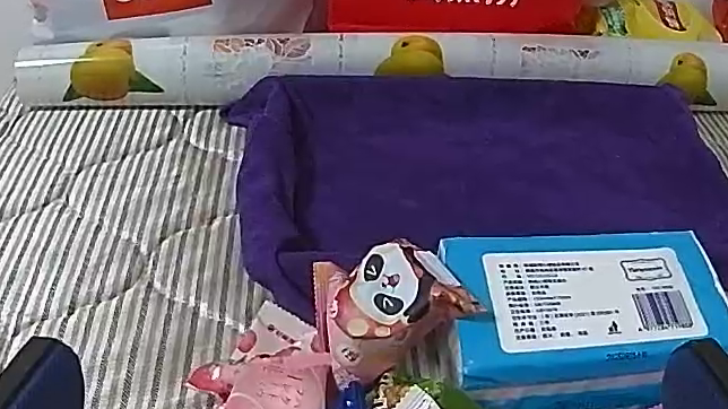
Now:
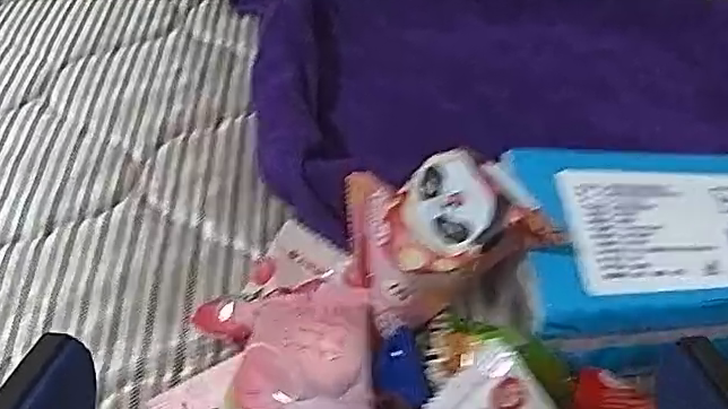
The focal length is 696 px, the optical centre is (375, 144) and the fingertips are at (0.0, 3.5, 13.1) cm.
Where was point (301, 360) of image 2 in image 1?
[271, 406]
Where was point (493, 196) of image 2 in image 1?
[419, 276]
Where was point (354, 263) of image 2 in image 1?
[318, 334]
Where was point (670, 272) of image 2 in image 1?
[576, 333]
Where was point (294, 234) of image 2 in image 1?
[271, 312]
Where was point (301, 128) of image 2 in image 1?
[278, 225]
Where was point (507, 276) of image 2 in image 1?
[442, 340]
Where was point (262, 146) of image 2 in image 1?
[246, 241]
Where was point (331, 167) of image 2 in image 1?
[302, 257]
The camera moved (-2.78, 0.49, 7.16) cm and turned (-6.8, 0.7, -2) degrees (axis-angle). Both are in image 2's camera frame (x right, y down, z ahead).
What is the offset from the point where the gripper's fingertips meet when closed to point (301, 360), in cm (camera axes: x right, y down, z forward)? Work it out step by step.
Same point in image 1: (271, 406)
Lens distortion: too large to triangulate
Estimated depth ≈ 23.1 cm
Right of the camera ≈ -2.5 cm
Down from the camera ≈ 7.4 cm
From the fingertips = (right, down, depth) - fingertips = (-2.5, 7.4, 23.1) - (0.0, 3.5, 13.1) = (-2.5, 3.9, 10.0) cm
Would closing now pinch that exact spot? no
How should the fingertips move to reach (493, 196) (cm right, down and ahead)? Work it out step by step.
Same point in image 1: (419, 276)
Lens distortion: small
With the camera's turn undone = (419, 276) rotated by (6.8, -0.7, 2) degrees = (407, 193)
Parallax in x = 407 - 493 = -86 px
Pixels from centre = 407 - 375 = 32 px
Depth = (focal length × move right - pixels from centre × move ahead) / parallax = (696 × (-2.78) - 32 × 7.16) / (-86) = (-1934.88 - 229.12) / (-86) = -2164 / (-86) = 25.2 cm
Right of the camera = (x - centre x) × depth / focal length = (493 - 375) × 25.2 / 696 = 4.3 cm
Down from the camera = (y - centre y) × depth / focal length = (196 - 144) × 25.2 / 696 = 1.9 cm
From the fingertips = (right, down, depth) - fingertips = (4.3, 1.9, 25.2) - (0.0, 3.5, 13.1) = (4.3, -1.6, 12.1) cm
Would closing now pinch that exact spot? no
